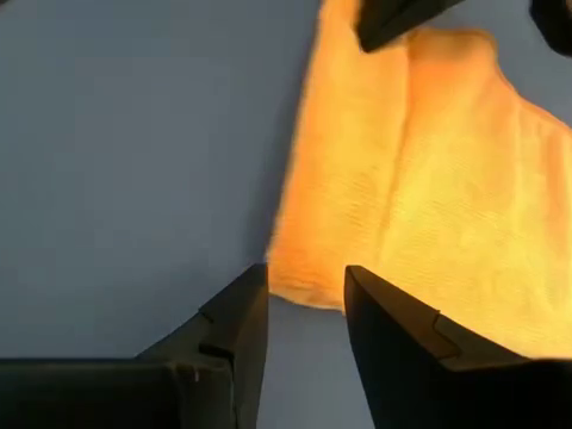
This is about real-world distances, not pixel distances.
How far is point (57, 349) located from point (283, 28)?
148 millimetres

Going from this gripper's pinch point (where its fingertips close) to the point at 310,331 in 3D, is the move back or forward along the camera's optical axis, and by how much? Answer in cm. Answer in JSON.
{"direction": "forward", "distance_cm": 2.7}

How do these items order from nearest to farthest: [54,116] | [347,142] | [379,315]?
[379,315]
[54,116]
[347,142]

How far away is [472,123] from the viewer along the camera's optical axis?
0.20 meters

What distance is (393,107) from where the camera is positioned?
178mm

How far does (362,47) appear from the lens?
18.4cm

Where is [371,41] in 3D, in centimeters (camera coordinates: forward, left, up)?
(18.4, -4.0, 8.2)

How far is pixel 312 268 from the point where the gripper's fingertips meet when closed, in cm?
3.1

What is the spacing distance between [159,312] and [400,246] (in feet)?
0.33

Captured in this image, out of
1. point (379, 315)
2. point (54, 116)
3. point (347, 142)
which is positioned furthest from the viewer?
point (347, 142)

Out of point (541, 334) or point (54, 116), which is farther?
point (541, 334)

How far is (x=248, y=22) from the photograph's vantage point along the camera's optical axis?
0.521 feet

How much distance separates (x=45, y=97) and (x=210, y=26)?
68mm

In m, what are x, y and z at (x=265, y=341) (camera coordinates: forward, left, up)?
(0.089, 0.005, -0.029)

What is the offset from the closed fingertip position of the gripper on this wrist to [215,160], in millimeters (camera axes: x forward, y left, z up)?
(25, 30, 38)

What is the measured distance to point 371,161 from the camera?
16.3 centimetres

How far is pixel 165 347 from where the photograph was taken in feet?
0.20

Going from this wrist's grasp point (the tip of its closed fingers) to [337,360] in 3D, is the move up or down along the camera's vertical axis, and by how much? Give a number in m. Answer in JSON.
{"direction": "down", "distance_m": 0.034}

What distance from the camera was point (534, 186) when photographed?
21.1 centimetres

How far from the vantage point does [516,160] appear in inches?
8.23

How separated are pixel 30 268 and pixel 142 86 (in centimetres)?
6.7

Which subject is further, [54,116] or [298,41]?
[298,41]

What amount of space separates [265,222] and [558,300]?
16.3cm

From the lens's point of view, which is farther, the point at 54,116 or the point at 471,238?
the point at 471,238

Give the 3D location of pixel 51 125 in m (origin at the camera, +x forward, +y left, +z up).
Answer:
(0.108, 0.068, 0.026)

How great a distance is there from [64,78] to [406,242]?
140mm

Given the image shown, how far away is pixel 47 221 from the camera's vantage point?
102 millimetres
